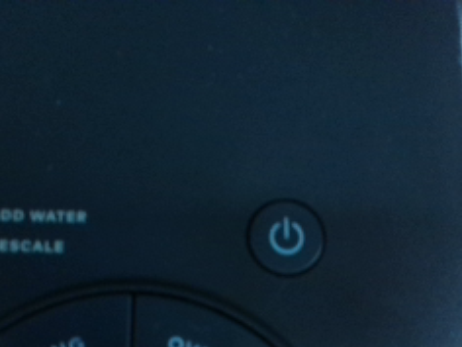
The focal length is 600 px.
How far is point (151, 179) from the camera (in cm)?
9.4
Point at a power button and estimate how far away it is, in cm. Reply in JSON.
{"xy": [284, 230], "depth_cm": 9.4}
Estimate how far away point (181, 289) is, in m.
0.090
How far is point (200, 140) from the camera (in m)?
0.096
